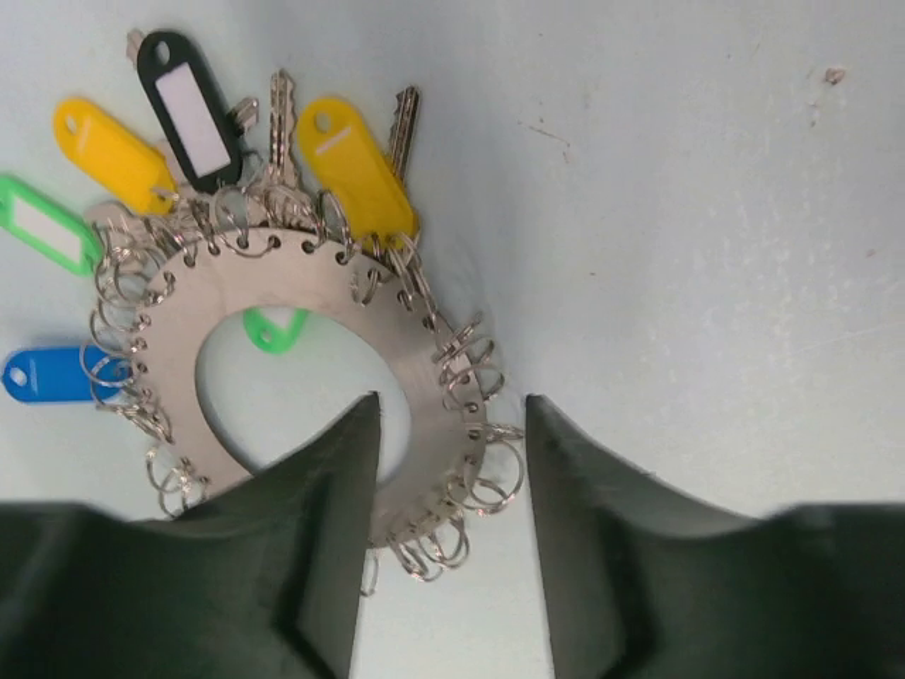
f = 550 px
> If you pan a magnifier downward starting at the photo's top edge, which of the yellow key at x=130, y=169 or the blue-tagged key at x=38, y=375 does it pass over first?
The yellow key
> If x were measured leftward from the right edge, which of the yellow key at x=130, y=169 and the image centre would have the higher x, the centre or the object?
The object
